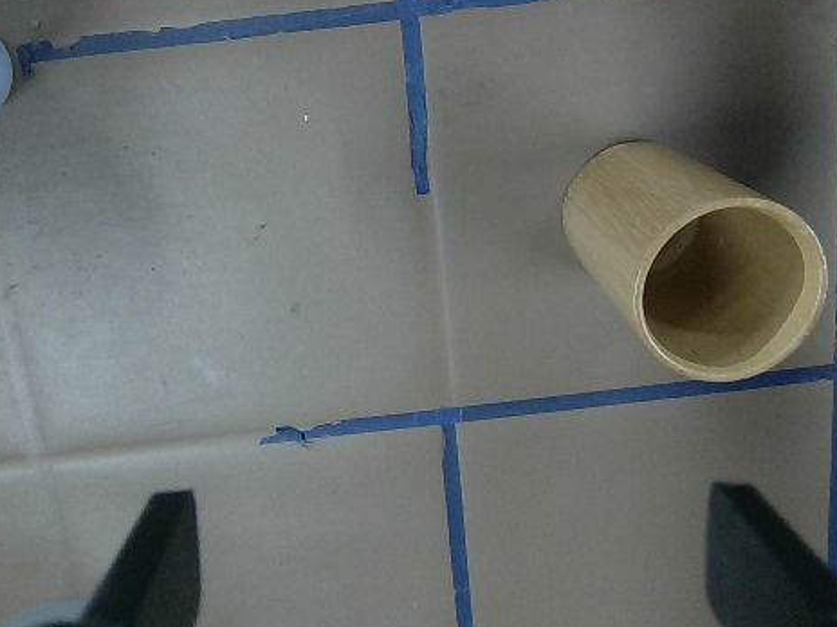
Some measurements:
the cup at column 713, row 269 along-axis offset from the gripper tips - 27 centimetres
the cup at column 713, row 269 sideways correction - right 16 centimetres
